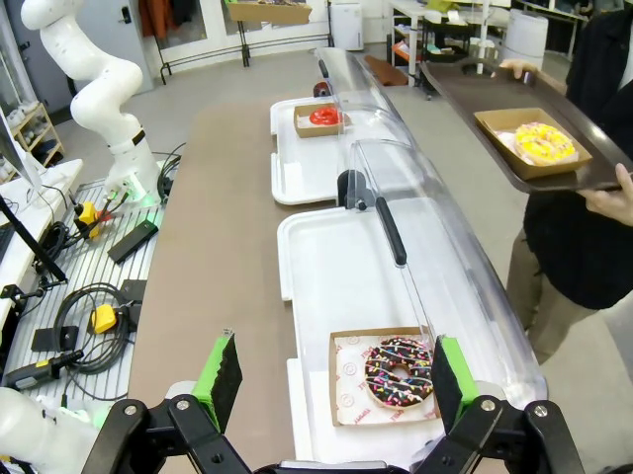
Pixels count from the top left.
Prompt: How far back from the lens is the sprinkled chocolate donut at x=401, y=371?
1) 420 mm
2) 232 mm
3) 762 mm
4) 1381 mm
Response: 1

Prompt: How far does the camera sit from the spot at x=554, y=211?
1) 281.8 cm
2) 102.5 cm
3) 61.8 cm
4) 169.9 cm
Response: 3

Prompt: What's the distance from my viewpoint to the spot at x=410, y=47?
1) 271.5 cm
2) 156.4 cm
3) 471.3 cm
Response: 1

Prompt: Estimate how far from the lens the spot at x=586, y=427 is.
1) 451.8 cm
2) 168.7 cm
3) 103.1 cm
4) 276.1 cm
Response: 3

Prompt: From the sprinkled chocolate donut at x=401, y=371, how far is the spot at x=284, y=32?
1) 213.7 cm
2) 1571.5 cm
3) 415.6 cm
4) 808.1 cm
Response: 3

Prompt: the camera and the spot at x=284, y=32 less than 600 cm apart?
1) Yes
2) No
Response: 1

